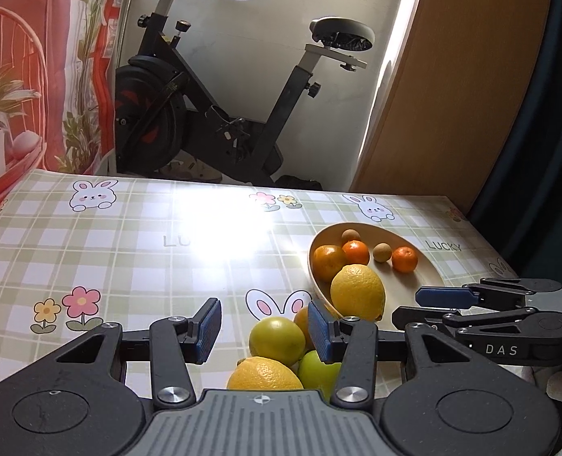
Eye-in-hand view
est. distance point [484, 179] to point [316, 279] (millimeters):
568
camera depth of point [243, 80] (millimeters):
1199
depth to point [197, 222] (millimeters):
372
